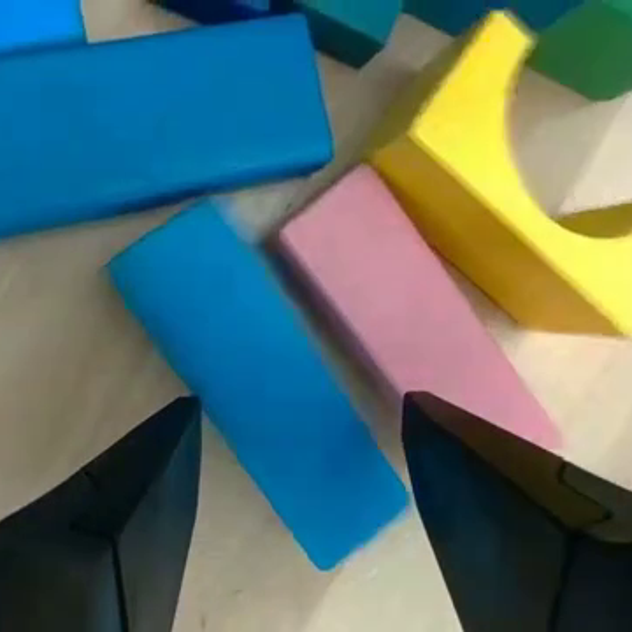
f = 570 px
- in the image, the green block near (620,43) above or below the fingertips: above
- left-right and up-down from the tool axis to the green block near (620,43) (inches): 3 right; 3 up
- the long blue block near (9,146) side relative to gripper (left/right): left
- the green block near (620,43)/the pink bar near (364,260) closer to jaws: pink bar
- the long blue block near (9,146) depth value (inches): 4
